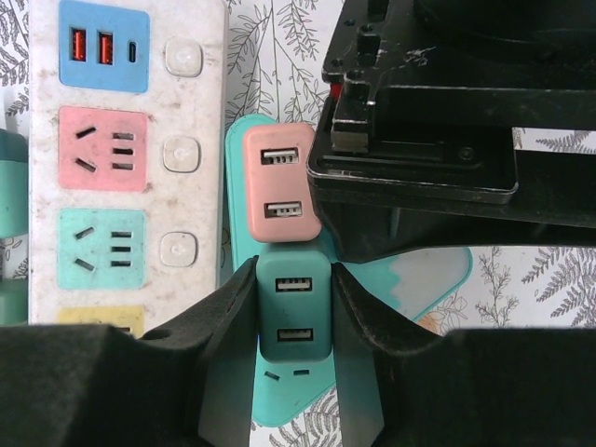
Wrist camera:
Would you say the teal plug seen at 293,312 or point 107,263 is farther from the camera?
point 107,263
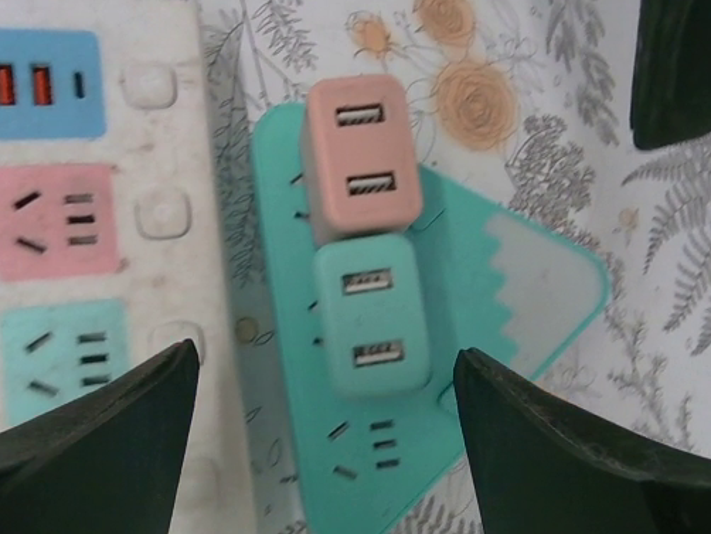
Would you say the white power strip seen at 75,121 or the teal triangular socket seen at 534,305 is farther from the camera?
teal triangular socket
